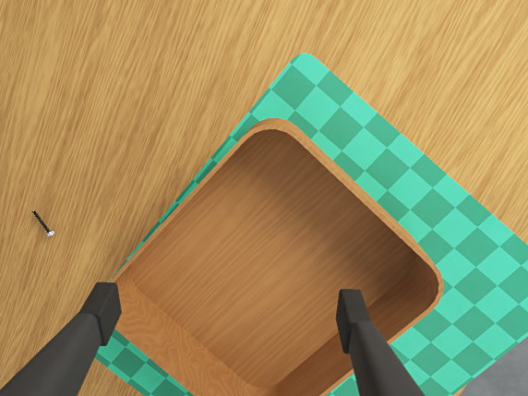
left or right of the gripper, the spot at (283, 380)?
Right
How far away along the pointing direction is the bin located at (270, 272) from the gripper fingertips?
Roughly 148 mm
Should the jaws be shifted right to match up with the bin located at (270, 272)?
Yep
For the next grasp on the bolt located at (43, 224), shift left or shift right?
Left
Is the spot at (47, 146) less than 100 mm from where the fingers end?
Nope
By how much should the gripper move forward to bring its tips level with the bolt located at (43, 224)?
Roughly 166 mm
